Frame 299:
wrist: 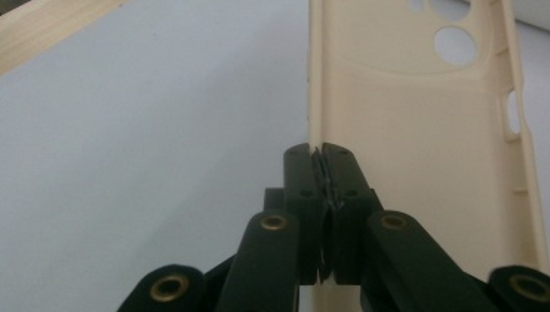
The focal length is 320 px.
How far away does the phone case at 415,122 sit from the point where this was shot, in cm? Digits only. 11.5
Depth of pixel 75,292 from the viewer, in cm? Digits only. 14.8
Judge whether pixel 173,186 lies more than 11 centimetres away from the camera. Yes
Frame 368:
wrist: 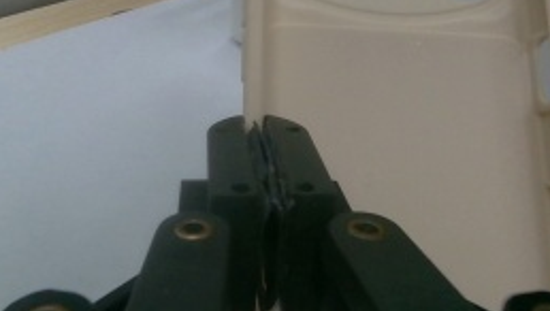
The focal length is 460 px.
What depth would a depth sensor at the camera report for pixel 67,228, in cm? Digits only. 23.1
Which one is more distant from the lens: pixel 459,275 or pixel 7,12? pixel 7,12
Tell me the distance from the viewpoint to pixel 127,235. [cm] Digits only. 23.5
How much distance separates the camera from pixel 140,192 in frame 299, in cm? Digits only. 17.2
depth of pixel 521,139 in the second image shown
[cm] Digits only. 12.5
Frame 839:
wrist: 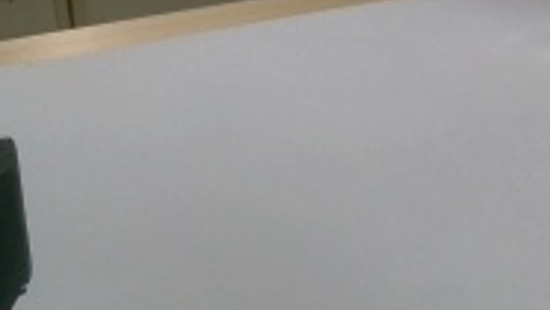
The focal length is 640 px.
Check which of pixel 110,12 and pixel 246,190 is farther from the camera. pixel 110,12
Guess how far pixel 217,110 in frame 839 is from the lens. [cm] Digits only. 34.5
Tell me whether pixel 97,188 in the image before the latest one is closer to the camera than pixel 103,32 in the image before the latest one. Yes
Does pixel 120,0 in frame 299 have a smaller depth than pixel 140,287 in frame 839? No
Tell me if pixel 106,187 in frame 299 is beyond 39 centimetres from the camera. No
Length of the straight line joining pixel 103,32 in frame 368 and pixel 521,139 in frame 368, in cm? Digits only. 35.9
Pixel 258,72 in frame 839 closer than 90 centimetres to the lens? Yes
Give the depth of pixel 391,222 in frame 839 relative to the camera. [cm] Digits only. 27.1
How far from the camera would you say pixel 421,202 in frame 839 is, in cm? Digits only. 28.3
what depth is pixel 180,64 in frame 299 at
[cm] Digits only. 21.7
